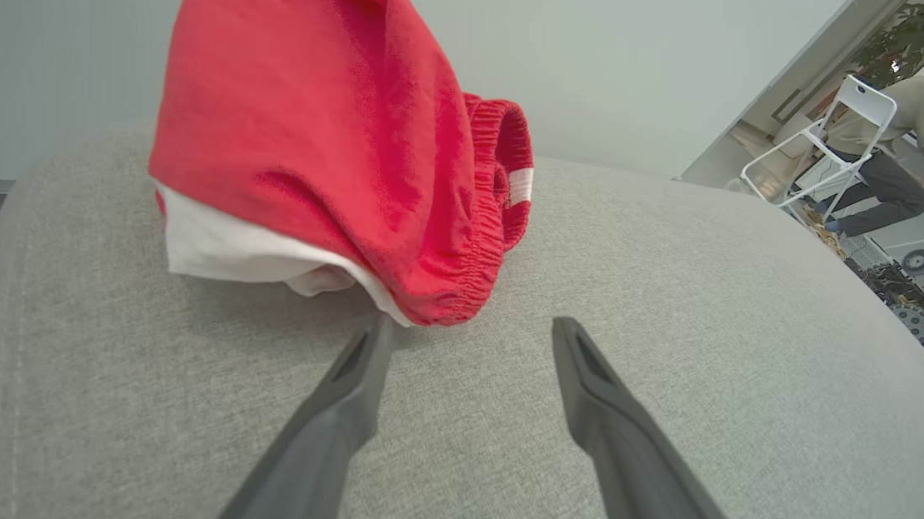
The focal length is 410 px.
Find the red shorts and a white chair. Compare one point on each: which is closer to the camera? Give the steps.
Red shorts: pixel (340, 153), depth ≈ 12.0 cm
White chair: pixel (859, 99), depth ≈ 200.9 cm
Compare the depths: 12.0 < 200.9
Answer: red shorts
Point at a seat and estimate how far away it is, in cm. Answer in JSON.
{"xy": [673, 370], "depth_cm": 23.1}
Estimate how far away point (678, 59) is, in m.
0.697
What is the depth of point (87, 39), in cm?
36.3
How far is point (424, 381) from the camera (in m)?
0.161
